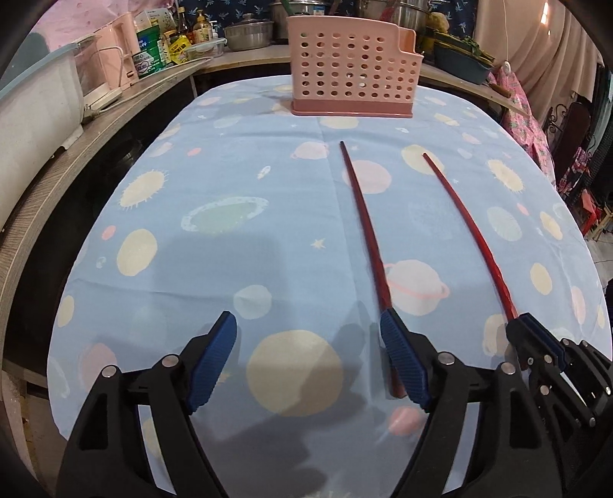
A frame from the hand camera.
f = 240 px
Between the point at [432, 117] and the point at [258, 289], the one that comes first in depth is the point at [258, 289].
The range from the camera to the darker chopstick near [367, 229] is seven inches.
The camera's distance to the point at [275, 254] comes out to six inches.
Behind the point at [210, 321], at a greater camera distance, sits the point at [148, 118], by eleven inches.
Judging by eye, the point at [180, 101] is nineteen inches from the camera.
